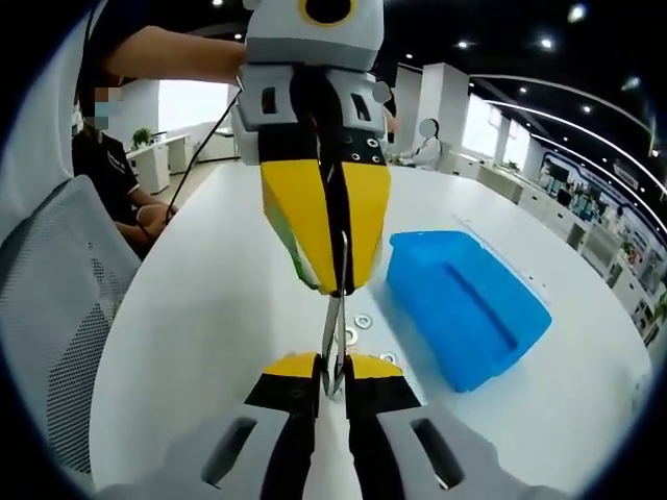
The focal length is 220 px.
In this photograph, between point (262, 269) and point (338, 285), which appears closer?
point (338, 285)

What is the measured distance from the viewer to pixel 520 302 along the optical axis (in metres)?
0.168

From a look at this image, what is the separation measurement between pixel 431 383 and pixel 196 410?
178mm

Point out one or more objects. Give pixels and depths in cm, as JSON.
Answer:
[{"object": "blue container", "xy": [468, 307], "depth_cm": 21.0}, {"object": "table", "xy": [176, 343], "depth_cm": 14.1}]

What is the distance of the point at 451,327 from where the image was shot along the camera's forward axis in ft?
0.472

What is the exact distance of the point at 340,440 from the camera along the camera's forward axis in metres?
0.105

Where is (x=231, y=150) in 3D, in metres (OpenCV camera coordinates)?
(-1.976, -1.991, 3.557)

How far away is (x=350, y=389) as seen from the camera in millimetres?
74

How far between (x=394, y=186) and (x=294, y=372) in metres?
0.545

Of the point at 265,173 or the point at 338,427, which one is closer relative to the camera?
the point at 265,173

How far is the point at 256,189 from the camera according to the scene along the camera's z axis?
17.40 inches

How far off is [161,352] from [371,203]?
197 millimetres

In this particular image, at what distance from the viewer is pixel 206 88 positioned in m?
2.691

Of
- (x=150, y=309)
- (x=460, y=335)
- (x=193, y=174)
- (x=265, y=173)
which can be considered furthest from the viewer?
(x=193, y=174)

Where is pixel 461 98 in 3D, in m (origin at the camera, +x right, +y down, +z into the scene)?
(2.404, -2.979, 2.898)

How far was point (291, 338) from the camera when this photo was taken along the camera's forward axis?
0.555 ft

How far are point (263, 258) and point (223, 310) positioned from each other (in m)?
0.086

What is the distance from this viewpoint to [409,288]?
199 mm
